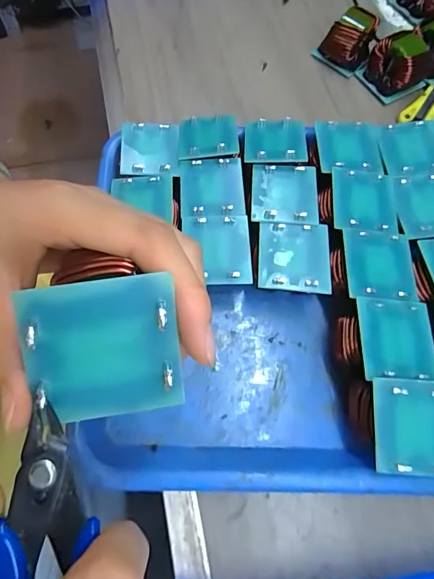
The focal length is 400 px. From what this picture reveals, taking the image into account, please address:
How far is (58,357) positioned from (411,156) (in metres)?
0.288

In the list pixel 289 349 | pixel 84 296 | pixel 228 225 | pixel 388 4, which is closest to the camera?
pixel 84 296

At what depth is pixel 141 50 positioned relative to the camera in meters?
0.366

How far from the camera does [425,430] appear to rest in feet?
0.830

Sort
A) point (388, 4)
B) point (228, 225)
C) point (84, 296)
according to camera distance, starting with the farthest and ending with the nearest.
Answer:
point (388, 4)
point (228, 225)
point (84, 296)

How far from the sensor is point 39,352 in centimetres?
12.2

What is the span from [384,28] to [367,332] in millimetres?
313

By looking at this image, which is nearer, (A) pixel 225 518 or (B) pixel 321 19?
(A) pixel 225 518

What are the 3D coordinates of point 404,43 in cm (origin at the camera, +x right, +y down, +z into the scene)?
(16.5, -21.9, 33.0)

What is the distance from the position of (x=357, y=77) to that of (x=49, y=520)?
1.350ft

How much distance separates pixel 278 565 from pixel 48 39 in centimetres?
158.2

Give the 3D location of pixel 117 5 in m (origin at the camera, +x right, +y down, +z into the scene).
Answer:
(-0.111, -0.317, 0.378)

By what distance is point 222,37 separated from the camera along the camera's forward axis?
1.243 feet

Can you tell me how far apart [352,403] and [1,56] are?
165.7 cm

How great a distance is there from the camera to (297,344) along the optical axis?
0.997 feet

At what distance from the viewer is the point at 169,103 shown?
0.365 metres

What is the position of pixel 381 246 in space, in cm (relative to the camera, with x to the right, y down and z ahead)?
(10.7, -3.4, 28.0)

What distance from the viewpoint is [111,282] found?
11.8 centimetres

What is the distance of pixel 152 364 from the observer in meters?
0.131

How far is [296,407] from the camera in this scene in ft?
0.969

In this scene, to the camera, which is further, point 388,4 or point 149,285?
point 388,4

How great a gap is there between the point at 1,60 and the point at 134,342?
66.29 inches

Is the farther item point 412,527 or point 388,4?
point 388,4
